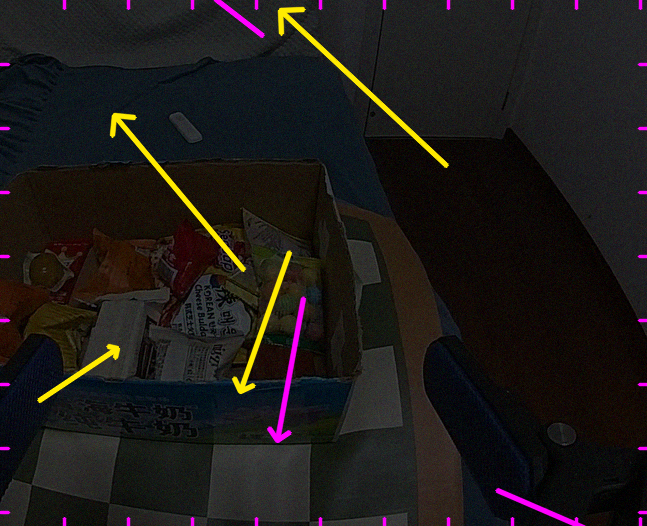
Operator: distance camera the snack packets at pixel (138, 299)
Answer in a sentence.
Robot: The z-distance from the camera to the snack packets at pixel (138, 299) is 0.365 m.
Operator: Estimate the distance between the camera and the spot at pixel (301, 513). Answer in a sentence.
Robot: The photo places the spot at pixel (301, 513) at a depth of 0.303 m.
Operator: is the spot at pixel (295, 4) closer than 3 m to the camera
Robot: Yes
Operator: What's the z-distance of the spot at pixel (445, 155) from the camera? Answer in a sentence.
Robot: The distance from the camera to the spot at pixel (445, 155) is 2.057 m.
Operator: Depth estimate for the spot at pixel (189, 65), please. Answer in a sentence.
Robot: From where the picture was taken, the spot at pixel (189, 65) is about 1.423 m away.
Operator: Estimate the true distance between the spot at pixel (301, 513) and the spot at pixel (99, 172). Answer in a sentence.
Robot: The segment joining the spot at pixel (301, 513) and the spot at pixel (99, 172) has a length of 0.372 m.
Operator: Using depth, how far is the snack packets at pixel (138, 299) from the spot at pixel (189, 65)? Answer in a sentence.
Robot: The snack packets at pixel (138, 299) and the spot at pixel (189, 65) are 1.331 m apart.
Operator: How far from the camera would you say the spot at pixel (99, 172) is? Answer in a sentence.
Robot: In camera coordinates, the spot at pixel (99, 172) has a depth of 0.400 m.
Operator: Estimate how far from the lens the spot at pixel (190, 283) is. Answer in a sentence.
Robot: From where the picture was taken, the spot at pixel (190, 283) is about 0.380 m away.
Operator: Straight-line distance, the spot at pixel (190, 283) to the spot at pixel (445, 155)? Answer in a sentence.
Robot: The distance separating the spot at pixel (190, 283) and the spot at pixel (445, 155) is roughly 1.900 m.
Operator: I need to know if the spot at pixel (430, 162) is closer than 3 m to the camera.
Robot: Yes
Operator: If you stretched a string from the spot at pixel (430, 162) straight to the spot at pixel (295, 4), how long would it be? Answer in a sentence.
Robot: As the crow flies, the spot at pixel (430, 162) to the spot at pixel (295, 4) is 0.962 m.
